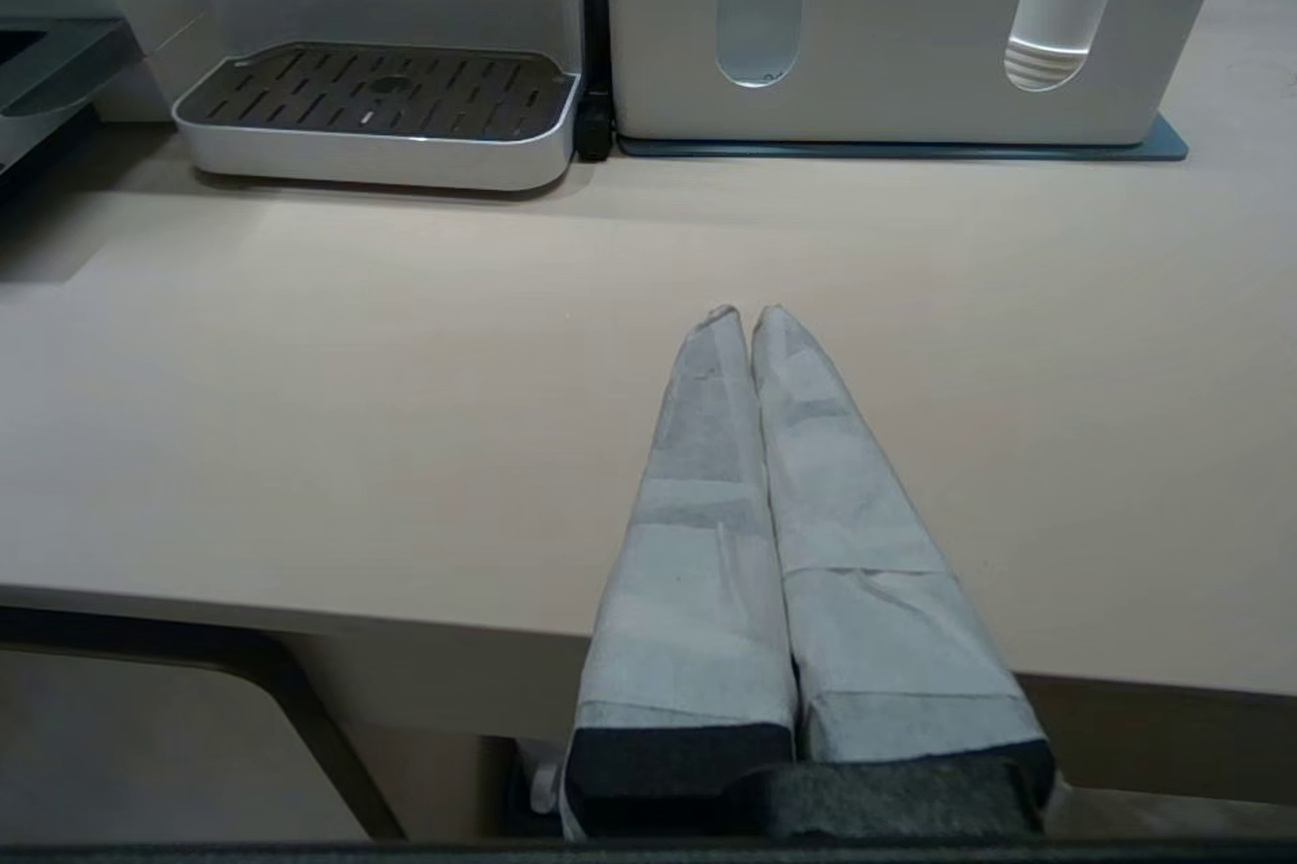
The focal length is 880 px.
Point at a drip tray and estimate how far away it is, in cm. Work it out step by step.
Location: (433, 94)
Opposite edges: (203, 81), (563, 100)
Size in pixels = sqrt((563 - 203)^2 + (100 - 81)^2) = 361 px
Real size ≈ 18.4 cm
Distance from the camera = focal length * real size / size in pixels = 880 * 18.4 / 361 = 44.9 cm
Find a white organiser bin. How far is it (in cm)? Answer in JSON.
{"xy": [896, 80], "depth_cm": 43.2}
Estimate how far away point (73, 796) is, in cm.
39.2
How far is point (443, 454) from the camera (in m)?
0.308
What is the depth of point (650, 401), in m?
0.328
